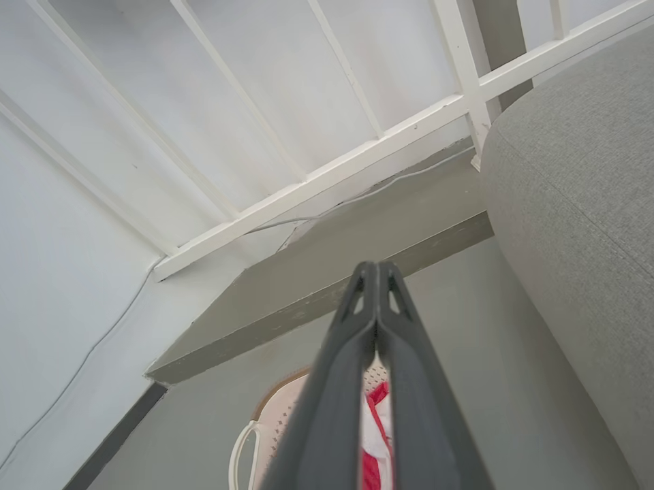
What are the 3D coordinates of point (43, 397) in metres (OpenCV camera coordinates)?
(-0.637, 0.342, 0.789)

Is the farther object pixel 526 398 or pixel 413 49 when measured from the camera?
pixel 413 49

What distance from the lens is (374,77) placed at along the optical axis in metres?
0.873

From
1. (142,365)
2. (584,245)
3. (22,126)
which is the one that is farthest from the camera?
(142,365)

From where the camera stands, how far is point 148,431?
0.873 m

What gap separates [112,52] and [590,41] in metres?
1.022

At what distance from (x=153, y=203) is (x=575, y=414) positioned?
95.1 centimetres

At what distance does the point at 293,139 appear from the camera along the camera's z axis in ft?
3.152

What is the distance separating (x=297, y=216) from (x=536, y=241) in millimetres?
842

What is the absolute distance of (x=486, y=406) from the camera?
18.35 inches

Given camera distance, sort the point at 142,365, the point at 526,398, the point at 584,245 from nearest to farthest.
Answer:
the point at 584,245 → the point at 526,398 → the point at 142,365

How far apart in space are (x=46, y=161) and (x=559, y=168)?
0.931 metres

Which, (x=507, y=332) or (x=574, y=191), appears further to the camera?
(x=507, y=332)

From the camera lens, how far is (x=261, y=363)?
82.1cm

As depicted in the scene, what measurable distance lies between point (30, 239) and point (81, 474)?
0.586 metres

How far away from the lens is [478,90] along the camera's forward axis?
0.644 metres

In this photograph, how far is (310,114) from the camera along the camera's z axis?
36.42 inches

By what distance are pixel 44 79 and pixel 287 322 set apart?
28.83 inches

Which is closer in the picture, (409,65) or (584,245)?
(584,245)

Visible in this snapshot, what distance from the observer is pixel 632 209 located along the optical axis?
20.7 centimetres

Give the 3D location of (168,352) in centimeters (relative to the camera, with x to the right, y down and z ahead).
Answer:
(-42.2, 29.0, 93.7)

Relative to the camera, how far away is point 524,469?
39.0cm

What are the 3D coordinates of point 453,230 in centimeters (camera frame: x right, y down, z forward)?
(26.4, -3.1, 67.5)
